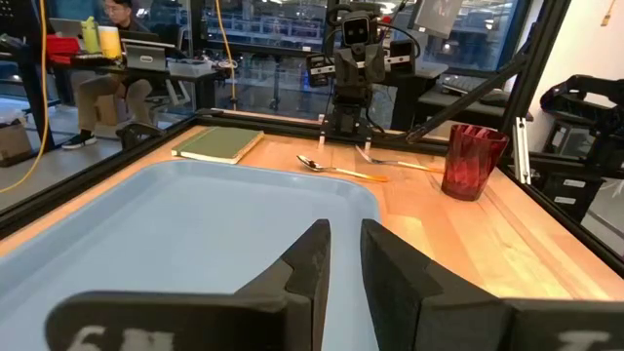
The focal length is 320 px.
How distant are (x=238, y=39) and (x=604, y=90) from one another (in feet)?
10.336

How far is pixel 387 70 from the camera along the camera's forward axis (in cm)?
53.9

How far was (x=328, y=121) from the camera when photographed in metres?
0.809

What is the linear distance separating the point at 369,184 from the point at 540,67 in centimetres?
45.2

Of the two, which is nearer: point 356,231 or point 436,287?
point 436,287

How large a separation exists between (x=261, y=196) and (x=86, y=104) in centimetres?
261.7

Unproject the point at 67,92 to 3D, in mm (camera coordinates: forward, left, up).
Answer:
(2344, 1857, 647)

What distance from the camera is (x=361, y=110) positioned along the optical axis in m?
0.737

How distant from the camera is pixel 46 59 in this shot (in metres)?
1.800

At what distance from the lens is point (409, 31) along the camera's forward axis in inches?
40.75

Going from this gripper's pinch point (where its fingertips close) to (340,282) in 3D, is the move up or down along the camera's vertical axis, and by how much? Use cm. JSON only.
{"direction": "down", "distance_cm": 9.0}

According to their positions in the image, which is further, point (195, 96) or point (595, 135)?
point (195, 96)

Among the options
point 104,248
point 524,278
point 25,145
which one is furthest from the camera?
point 25,145

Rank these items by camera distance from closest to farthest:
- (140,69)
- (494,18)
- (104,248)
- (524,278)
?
1. (104,248)
2. (524,278)
3. (140,69)
4. (494,18)

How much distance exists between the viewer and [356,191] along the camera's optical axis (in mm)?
487

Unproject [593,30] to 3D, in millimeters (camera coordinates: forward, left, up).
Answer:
(2448, -2181, 1155)

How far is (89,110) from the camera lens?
95.94 inches

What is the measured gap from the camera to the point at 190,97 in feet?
9.751

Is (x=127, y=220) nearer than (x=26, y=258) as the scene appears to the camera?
No

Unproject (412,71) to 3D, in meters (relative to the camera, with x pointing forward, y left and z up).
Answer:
(0.553, -0.173, 0.188)

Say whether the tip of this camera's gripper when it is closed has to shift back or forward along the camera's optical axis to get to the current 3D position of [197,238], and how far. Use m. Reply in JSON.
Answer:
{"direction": "forward", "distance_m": 0.257}

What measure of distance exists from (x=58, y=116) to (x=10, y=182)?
2.830 ft

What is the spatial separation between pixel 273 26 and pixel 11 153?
2435 mm

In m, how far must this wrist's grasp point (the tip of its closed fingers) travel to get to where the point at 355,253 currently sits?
0.277

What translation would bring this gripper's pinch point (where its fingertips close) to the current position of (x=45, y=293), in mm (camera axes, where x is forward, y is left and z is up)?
(163, 245, -82)

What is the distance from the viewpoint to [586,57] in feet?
8.237

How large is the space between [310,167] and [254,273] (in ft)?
0.972
